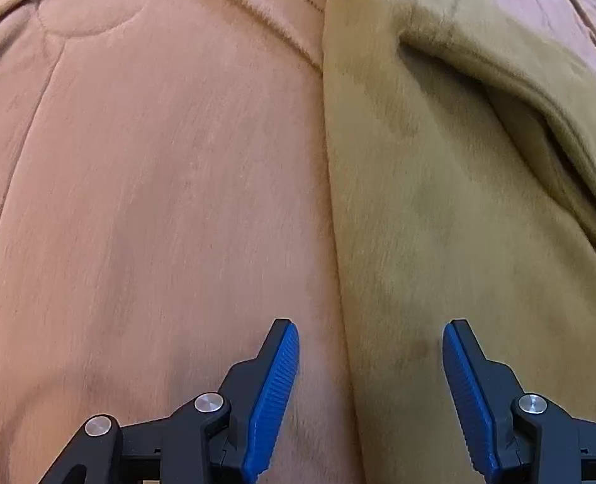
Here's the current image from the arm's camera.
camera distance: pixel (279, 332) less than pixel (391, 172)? yes
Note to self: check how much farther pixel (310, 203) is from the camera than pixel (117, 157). 0.8 inches
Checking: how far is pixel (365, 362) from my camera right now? 5.0 inches
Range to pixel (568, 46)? 11.7 inches
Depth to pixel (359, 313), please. 5.1 inches
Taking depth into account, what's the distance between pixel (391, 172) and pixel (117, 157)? 4.0 inches
